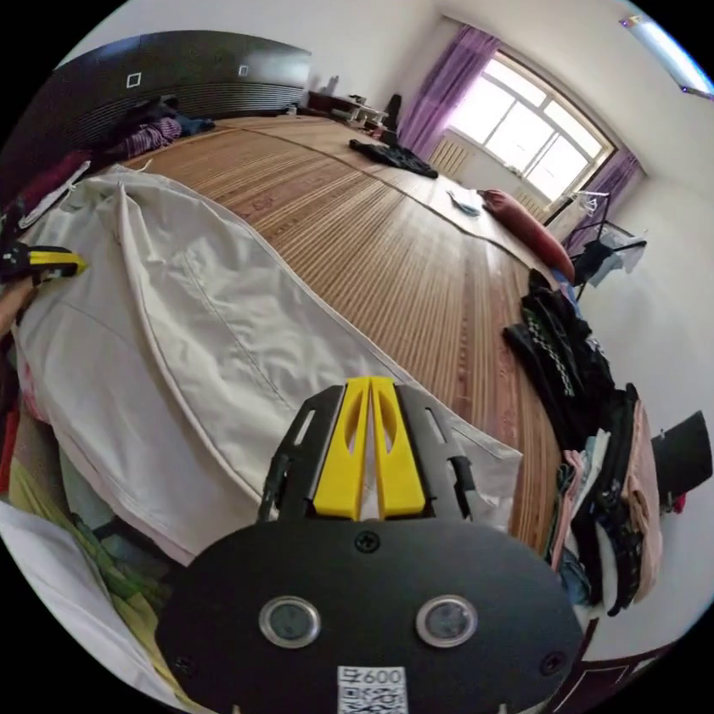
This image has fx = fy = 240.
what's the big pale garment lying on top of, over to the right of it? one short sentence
the pale garment is lying partly on the brown striped mat.
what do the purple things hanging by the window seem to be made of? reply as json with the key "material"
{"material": "fabric"}
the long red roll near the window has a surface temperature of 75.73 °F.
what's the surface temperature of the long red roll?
75.73 °F
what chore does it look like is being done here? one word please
folding
Report the depth value at the pants at 184,307. Report lengths in centimetres. Roughly is fine. Number only.
28
the depth at the spot at 528,231? Report lengths in centimetres. Roughly is fine. Number only.
101
